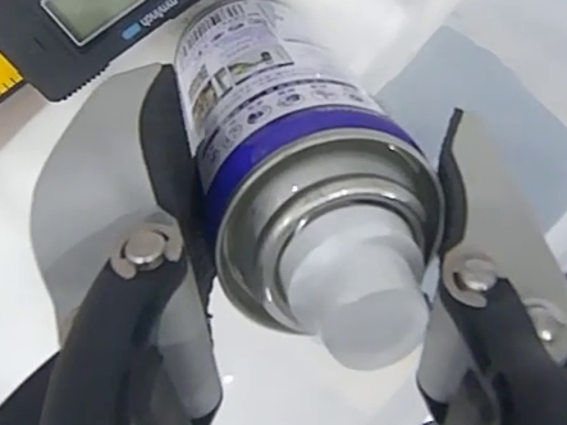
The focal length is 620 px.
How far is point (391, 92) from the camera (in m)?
0.20
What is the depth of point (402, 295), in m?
0.10
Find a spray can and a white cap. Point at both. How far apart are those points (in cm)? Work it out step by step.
Spray can: at (319, 196), depth ≈ 10.6 cm
White cap: at (353, 266), depth ≈ 10.0 cm
Difference in the image plane ≈ 1.2 cm
Depth difference = 10.6 − 10.0 = 0.6 cm
Straight-line distance = √(difference in the image plane² + depth difference²) = √(1.2² + 0.6²) = 1.3 cm
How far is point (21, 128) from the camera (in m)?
0.18
